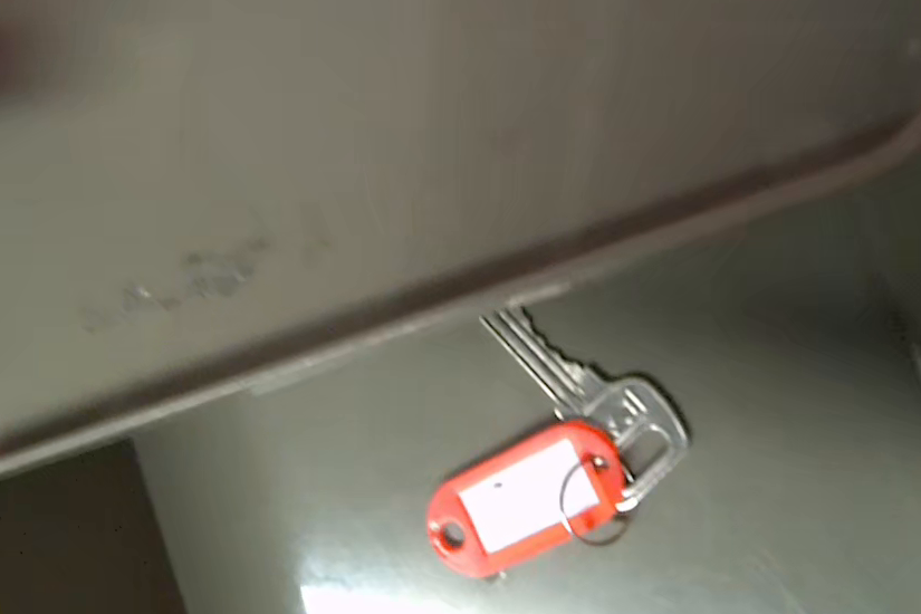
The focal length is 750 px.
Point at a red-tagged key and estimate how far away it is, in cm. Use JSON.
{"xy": [540, 492], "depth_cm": 16.6}
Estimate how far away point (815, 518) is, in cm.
14.9
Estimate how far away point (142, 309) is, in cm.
13.5
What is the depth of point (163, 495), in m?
0.213
